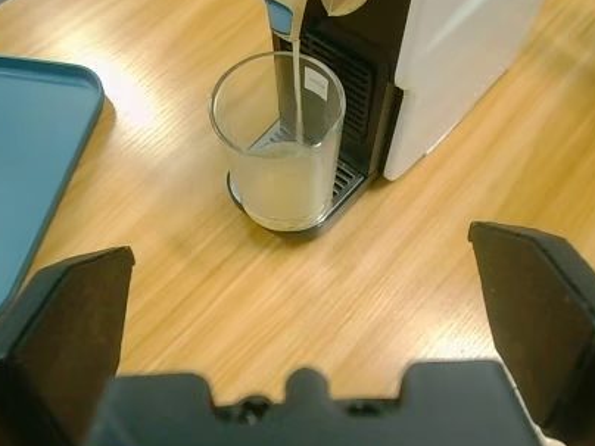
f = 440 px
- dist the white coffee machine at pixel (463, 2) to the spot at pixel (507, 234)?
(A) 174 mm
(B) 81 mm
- (A)
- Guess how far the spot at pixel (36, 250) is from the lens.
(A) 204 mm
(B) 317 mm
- (B)
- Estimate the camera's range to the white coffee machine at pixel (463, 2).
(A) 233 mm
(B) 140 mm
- (A)
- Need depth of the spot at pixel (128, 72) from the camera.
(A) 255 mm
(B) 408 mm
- (B)
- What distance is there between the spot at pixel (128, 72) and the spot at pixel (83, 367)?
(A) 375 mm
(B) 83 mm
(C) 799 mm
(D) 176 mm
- (A)
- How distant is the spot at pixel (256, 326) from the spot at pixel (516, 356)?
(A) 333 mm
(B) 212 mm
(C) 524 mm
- (B)
